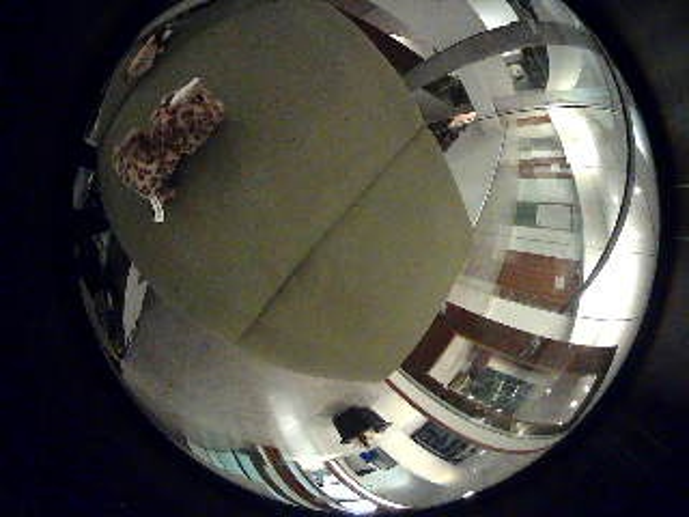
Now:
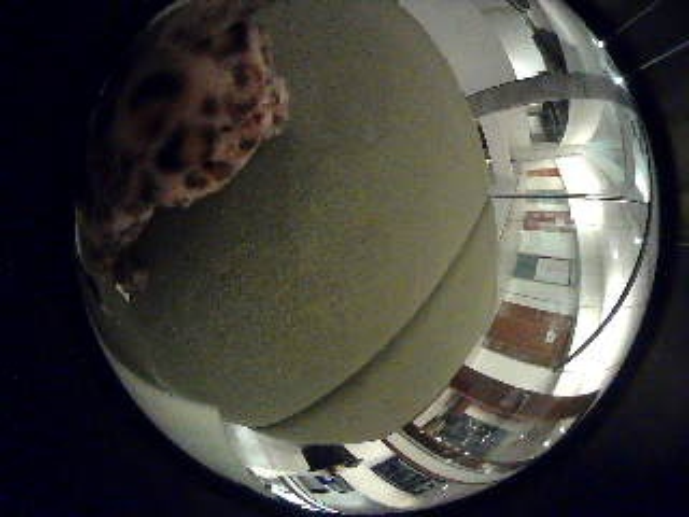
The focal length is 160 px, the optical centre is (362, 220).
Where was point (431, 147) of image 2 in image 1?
[330, 98]
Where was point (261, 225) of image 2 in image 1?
[224, 161]
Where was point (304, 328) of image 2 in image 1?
[251, 217]
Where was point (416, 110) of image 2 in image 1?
[314, 78]
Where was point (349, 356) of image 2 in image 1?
[288, 245]
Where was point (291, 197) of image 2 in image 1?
[236, 145]
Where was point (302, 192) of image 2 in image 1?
[241, 142]
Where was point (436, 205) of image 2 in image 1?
[340, 135]
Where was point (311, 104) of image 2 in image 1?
[240, 101]
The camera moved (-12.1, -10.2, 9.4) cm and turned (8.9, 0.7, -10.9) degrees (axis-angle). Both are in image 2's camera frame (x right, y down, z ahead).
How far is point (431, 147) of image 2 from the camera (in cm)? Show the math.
In image 1: (330, 98)
Lens distortion: too large to triangulate
Depth ≈ 20.2 cm
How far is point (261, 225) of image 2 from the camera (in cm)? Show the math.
In image 1: (224, 161)
Lens distortion: too large to triangulate
Depth ≈ 10.3 cm
